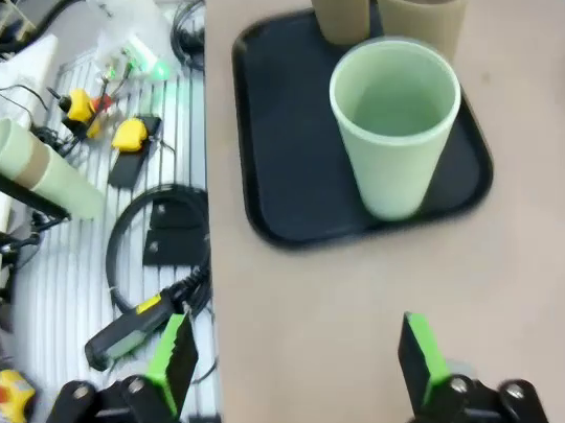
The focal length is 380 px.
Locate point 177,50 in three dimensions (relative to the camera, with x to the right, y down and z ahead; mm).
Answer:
(-216, -330, 710)

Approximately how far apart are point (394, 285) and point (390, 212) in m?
0.07

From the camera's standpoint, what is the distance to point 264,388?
33.9 centimetres

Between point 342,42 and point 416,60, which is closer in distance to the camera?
point 416,60

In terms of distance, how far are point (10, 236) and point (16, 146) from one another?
271 millimetres

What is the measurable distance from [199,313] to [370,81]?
1.318ft

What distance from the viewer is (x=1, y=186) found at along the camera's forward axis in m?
0.43

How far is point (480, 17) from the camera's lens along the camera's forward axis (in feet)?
1.42

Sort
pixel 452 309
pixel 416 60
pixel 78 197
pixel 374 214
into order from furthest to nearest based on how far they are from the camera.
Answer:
pixel 78 197
pixel 374 214
pixel 452 309
pixel 416 60

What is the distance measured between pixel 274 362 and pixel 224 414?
7.5 cm

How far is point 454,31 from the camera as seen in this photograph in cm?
28.3

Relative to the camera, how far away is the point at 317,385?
32.8 centimetres

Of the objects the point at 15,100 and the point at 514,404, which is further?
the point at 15,100

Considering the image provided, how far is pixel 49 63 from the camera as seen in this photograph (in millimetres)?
815

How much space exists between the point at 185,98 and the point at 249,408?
1.850ft

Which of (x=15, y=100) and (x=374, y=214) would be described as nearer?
(x=374, y=214)

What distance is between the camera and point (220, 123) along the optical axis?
0.46 meters

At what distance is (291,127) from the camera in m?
0.43

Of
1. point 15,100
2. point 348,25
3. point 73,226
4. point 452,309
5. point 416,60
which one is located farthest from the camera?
point 15,100

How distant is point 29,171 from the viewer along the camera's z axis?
475 mm

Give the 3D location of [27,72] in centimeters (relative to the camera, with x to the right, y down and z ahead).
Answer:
(-68.5, -37.6, 80.9)

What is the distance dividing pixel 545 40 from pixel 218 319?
55.5cm

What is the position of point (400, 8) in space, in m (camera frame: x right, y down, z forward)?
(0.095, -0.167, 0.270)
